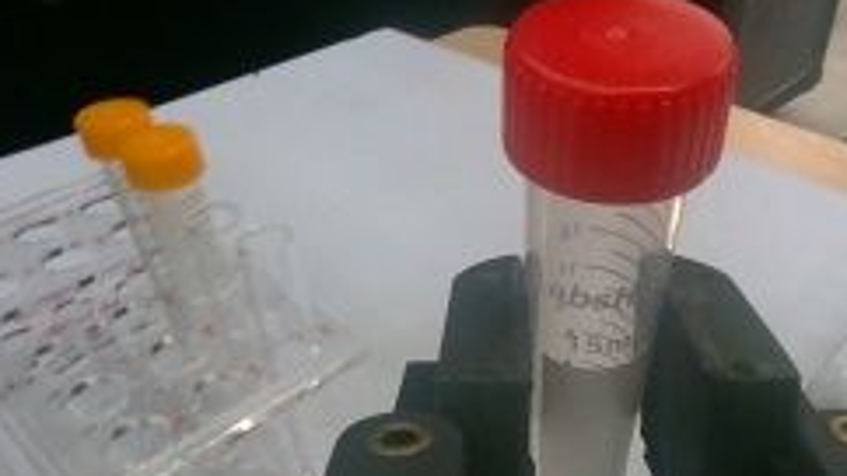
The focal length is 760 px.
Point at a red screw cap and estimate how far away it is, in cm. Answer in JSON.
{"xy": [621, 57], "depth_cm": 5.8}
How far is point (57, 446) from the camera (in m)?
0.199
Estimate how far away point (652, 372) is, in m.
0.090
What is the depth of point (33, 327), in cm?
23.4
